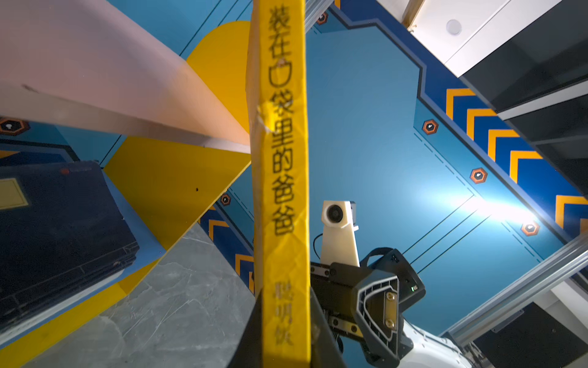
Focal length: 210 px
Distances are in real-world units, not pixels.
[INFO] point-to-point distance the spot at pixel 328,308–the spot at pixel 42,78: 27.4 cm
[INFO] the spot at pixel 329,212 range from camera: 26.8 cm
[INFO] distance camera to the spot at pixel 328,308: 23.6 cm
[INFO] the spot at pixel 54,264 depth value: 20.8 cm
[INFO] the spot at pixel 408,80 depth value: 65.7 cm
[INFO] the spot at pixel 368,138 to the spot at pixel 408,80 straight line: 20.5 cm
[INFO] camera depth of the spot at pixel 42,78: 8.0 cm
